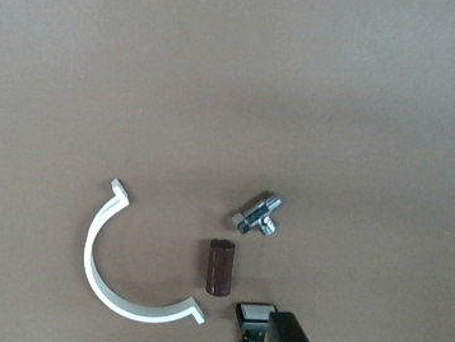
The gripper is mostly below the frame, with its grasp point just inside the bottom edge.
To reach the metal fitting, the hand has to go right.
The separation between the fingertips and the brown block measures 41.7 cm.
The white curved clip lies ahead of the gripper tips, along the gripper axis, by 40.6 cm.
Relative to the gripper, the white curved clip is on the left.
